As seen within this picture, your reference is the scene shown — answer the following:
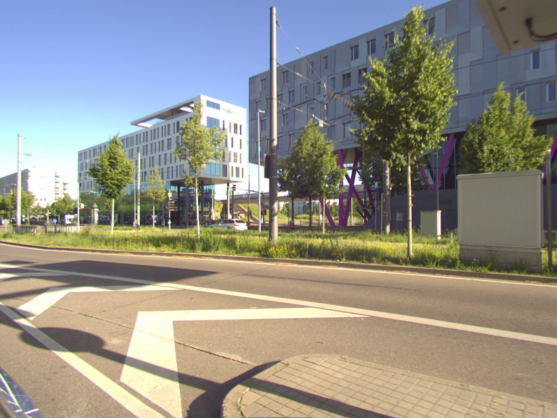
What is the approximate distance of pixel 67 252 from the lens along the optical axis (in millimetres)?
15162

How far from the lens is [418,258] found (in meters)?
8.84

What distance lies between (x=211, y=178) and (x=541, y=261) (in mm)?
74994

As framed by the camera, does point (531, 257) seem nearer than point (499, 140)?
Yes

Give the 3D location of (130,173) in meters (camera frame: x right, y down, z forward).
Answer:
(-9.88, -2.28, 23.17)

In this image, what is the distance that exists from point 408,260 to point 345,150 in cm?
4541

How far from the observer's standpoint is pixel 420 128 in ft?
31.1

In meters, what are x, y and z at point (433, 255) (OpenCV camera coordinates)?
(3.87, 1.12, 8.68)

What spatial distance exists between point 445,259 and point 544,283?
2.09 m

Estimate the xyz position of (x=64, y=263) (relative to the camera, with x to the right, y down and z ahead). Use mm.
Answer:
(-6930, 1722, 11274)

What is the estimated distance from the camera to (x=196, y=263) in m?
10.6

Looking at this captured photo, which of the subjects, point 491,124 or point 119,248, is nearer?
point 119,248

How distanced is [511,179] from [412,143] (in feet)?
8.99

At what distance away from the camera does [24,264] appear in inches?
450

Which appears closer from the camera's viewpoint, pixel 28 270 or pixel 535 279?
pixel 535 279

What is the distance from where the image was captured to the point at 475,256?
833 centimetres

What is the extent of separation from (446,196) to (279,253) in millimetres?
38931

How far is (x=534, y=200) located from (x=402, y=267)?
314cm

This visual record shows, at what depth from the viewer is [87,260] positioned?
12291 millimetres

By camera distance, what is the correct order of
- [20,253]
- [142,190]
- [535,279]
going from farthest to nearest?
[142,190]
[20,253]
[535,279]

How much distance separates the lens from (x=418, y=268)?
26.6 feet

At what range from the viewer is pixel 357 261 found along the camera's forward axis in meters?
9.05

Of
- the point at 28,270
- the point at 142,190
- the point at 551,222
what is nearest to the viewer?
the point at 551,222
